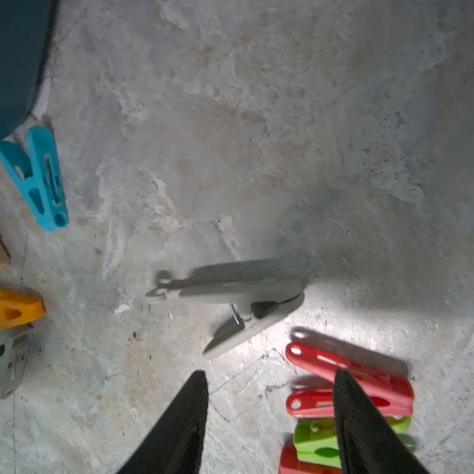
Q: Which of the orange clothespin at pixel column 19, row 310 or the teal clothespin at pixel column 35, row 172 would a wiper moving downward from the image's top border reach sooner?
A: The teal clothespin.
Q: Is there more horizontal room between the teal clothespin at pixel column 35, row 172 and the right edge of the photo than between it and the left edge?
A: Yes.
